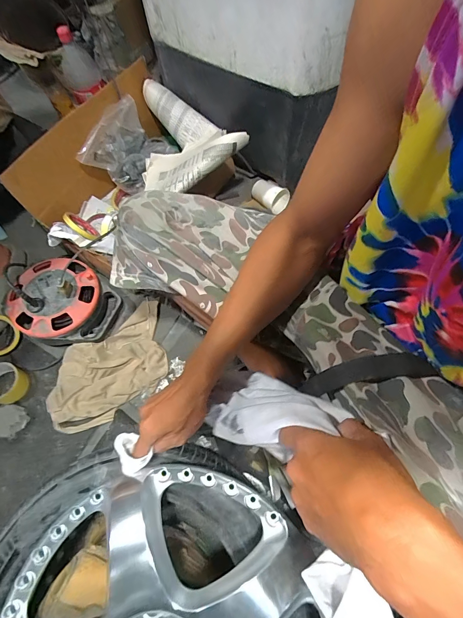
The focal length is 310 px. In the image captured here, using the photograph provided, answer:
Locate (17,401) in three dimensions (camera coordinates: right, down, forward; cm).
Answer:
(-49.6, 21.3, 73.0)

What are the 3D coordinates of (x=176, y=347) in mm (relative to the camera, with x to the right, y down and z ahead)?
(-132, 92, 763)

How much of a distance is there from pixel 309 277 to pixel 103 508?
43.1cm

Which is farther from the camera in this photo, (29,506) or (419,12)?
(29,506)

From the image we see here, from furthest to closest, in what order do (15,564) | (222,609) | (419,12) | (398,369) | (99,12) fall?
(99,12) → (15,564) → (222,609) → (398,369) → (419,12)

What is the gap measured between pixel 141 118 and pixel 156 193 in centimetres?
49.7

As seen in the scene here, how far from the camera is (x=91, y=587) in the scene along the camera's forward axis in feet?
1.393

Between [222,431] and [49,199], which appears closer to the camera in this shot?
[222,431]

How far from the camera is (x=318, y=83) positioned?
59.0 cm

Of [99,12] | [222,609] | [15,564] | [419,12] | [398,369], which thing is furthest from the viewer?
[99,12]

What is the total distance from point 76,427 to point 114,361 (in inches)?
6.41

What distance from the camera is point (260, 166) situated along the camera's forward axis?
856mm

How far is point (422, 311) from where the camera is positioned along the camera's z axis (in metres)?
0.281

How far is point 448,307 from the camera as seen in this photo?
0.787ft

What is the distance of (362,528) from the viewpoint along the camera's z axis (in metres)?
0.185

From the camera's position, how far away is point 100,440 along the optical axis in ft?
2.241

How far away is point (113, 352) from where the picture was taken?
74.1 cm

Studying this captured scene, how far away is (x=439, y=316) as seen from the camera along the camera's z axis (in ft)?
0.830

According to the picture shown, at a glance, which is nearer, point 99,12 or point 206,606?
point 206,606

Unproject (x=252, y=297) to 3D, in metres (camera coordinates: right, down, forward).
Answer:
(0.026, -0.013, 0.380)

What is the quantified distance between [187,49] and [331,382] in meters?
0.716

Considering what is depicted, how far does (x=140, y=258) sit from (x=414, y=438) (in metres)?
0.383

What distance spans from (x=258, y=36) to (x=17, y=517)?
901mm
